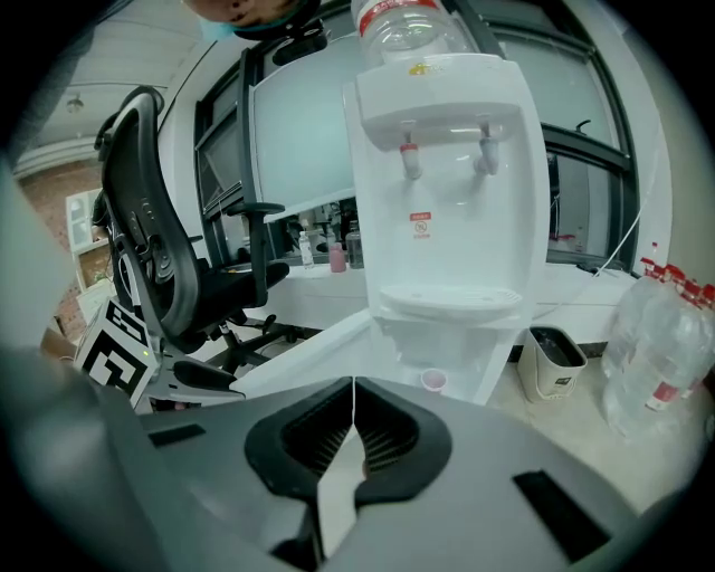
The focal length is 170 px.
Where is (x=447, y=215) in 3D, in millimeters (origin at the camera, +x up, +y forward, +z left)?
(118, 230, -139)

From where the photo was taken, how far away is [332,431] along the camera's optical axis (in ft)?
0.274

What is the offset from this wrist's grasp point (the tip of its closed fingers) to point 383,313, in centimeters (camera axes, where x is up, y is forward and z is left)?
(1.2, 20.4, -5.6)

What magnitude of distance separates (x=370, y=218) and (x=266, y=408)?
0.265 meters

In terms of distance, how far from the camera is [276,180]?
0.983 metres

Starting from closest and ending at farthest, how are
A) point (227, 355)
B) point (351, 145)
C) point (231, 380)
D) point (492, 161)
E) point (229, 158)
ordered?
point (492, 161) → point (231, 380) → point (351, 145) → point (227, 355) → point (229, 158)

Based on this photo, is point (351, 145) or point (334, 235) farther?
point (334, 235)

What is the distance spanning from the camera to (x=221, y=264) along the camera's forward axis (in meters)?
1.580

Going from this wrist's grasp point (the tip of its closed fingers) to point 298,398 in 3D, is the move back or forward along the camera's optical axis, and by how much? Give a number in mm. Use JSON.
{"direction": "back", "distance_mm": 28}

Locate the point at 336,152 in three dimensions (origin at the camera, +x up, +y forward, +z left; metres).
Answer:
(0.791, 0.798, 0.116)

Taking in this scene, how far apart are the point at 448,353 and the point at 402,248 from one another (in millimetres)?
371

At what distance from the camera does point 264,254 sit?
0.499 metres

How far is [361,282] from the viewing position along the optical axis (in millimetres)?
670

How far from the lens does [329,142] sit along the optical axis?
2.568 feet

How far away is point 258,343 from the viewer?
746 mm

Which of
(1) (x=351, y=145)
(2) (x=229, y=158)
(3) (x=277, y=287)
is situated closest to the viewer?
(1) (x=351, y=145)

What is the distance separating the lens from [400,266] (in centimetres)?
29.1

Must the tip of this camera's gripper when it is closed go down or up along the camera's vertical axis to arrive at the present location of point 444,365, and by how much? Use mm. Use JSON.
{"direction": "down", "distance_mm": 181}

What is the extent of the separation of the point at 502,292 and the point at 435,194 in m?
0.187

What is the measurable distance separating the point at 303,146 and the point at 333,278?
2.906ft

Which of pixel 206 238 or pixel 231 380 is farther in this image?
pixel 206 238

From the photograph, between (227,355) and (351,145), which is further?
(227,355)

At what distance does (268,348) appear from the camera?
877 mm

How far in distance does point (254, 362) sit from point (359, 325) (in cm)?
57.5

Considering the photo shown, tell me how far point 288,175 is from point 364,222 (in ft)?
3.449

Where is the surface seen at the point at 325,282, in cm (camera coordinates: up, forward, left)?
(4.1, 73.2, 13.9)

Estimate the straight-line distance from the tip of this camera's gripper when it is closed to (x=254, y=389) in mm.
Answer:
178
